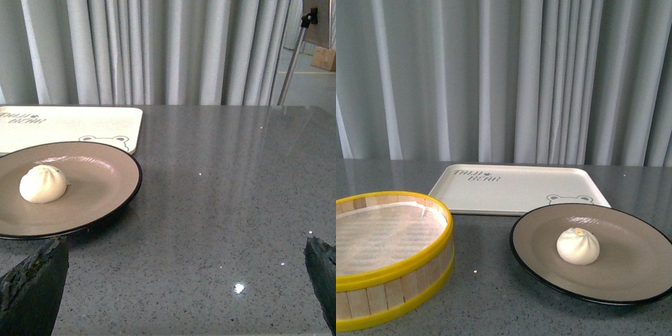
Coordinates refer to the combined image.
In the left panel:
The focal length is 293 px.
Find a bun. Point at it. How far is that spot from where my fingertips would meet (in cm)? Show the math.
Where the fingertips would meet: pixel (179, 245), depth: about 10.0 cm
Bun: pixel (44, 184), depth: about 35.9 cm
Ahead = object depth - fingertip depth = 35.9 - 10.0 = 25.9 cm
Right of the fingertips: about -14.6 cm
Down from the fingertips: about -1.7 cm
Straight-line distance = sqrt(ahead^2 + right^2 + down^2) = sqrt(25.9^2 + (-14.6)^2 + (-1.7)^2) = 29.8 cm
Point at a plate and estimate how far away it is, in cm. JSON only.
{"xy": [98, 184], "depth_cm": 40.7}
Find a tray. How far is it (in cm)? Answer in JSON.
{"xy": [39, 124], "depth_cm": 66.4}
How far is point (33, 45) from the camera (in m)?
0.730
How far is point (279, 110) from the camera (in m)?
0.803
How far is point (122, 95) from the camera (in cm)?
79.3
